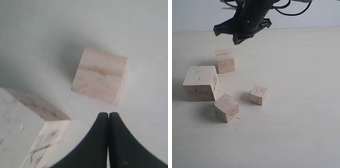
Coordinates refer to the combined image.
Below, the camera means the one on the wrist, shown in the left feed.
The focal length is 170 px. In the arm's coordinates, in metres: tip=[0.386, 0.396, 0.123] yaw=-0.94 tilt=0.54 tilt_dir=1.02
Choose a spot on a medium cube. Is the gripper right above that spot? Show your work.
Medium cube: at (100, 75)
Where the gripper would land: (125, 111)
Gap right in the picture ~ -0.027 m
Gap up in the picture ~ 0.047 m
Picture right, in the arm's axes = (cos(yaw), sin(yaw)) = (cos(-0.94), sin(-0.94)) = (0.590, -0.808)
Picture up, in the arm's axes = (-sin(yaw), cos(yaw)) = (0.808, 0.590)
Move = gap right * picture right + gap up * picture up = -0.027 * (0.590, -0.808) + 0.047 * (0.808, 0.590) = (0.022, 0.050) m
New position = tip + move = (0.386, 0.396) + (0.022, 0.050) = (0.408, 0.446) m
Distance to move = sqrt(0.022**2 + 0.050**2) = 0.055 m
Lined up (within 0.02 m)? 0.055 >= 0.02, so no
